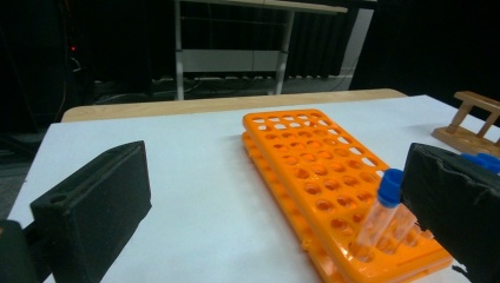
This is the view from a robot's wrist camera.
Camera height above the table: 205 millimeters
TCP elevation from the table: 139 millimeters
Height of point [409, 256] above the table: 46 millimeters
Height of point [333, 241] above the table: 46 millimeters
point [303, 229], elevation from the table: 22 millimeters
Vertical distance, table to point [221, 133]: 0 millimeters
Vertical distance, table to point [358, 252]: 48 millimeters
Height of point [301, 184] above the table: 48 millimeters
